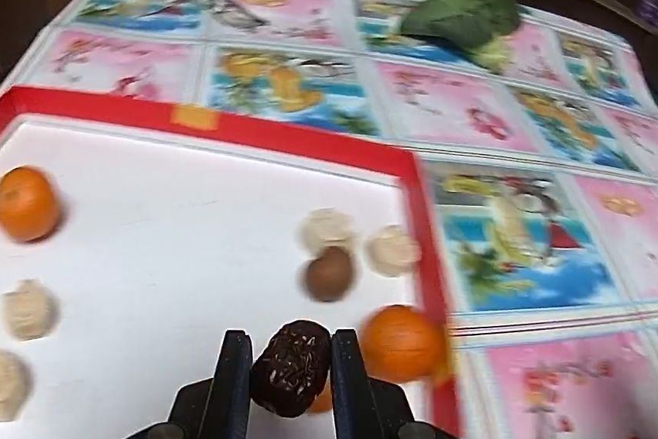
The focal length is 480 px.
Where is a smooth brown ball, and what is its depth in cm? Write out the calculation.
Position in the image: (331, 275)
Edges: (310, 295), (350, 254)
Apparent size = √((350 − 310)² + (295 − 254)²) = 57 px
Physical size ≈ 2.5 cm
Depth = focal length × physical size / apparent size = 480 × 2.5 / 57 = 21.1 cm
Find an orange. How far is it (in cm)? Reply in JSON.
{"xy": [25, 204], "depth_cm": 18.9}
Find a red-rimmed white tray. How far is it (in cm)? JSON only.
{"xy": [176, 243], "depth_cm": 22.1}
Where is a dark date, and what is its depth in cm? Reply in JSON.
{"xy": [293, 368], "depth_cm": 11.5}
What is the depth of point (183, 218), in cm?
23.4
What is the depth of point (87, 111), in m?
0.264
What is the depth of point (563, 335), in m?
0.222
